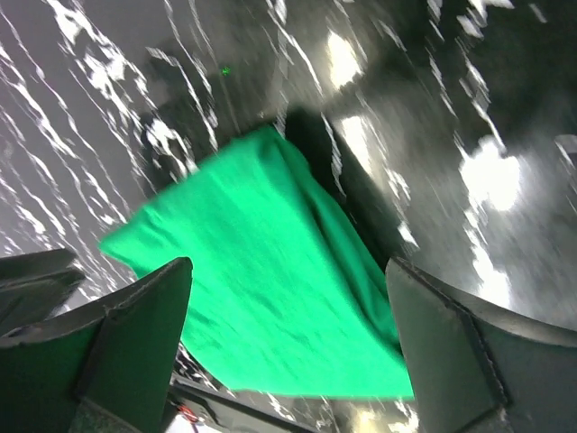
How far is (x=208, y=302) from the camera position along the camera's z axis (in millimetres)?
287

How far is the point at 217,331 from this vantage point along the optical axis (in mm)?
300

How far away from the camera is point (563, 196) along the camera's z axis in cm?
15.1

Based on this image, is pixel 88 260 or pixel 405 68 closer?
pixel 405 68

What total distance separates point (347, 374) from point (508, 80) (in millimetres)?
201

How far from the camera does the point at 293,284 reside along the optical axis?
0.712 feet

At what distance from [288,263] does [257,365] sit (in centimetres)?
13.9

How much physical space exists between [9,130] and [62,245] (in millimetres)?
162

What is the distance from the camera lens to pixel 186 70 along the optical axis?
19.7 centimetres

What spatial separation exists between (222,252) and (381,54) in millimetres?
154

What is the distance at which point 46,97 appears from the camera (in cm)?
26.8

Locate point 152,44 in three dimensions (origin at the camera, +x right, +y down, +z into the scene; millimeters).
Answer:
(-78, -99, 196)

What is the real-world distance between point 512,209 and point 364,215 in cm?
7.3

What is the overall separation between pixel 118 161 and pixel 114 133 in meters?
0.027

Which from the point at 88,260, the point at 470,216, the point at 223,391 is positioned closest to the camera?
the point at 470,216

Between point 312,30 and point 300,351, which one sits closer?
point 312,30

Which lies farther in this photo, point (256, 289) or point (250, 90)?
point (256, 289)

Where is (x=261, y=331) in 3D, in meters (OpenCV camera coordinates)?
(-0.023, 0.085, 0.270)

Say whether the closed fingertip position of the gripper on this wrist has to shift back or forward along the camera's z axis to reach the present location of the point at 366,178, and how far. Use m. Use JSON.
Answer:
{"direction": "forward", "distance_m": 0.039}

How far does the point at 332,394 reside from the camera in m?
0.272

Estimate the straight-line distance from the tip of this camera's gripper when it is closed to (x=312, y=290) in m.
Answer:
0.063

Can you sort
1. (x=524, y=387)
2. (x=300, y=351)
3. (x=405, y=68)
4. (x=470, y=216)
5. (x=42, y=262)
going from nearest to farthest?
1. (x=524, y=387)
2. (x=405, y=68)
3. (x=470, y=216)
4. (x=300, y=351)
5. (x=42, y=262)

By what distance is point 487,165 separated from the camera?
0.157 metres

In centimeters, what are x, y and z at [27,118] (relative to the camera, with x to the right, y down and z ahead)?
(-22.6, -8.7, 29.8)

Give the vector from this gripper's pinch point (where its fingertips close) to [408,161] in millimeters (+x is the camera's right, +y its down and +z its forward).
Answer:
(59, -48, 23)

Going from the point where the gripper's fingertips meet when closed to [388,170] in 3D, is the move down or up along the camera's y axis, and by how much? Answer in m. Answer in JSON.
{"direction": "up", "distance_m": 0.045}

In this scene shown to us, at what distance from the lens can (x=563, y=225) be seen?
15.8 cm
